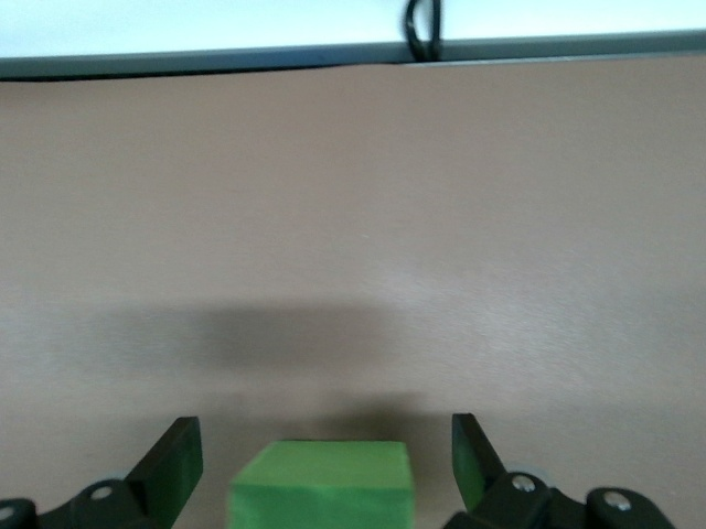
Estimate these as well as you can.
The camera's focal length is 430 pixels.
The surface at (x=535, y=236) sits 0.208 metres from the camera.
Of the two, the surface at (x=343, y=475) and the surface at (x=416, y=423), the farther is the surface at (x=416, y=423).
The distance from the camera to the surface at (x=340, y=472) is 0.150 metres.
The camera is separated from the surface at (x=481, y=341) by 0.202 metres.
Going straight from the surface at (x=340, y=472) to the surface at (x=343, y=475) covers 0.005 metres.
distance from the surface at (x=418, y=211) to the surface at (x=481, y=341) is roughly 0.070 metres
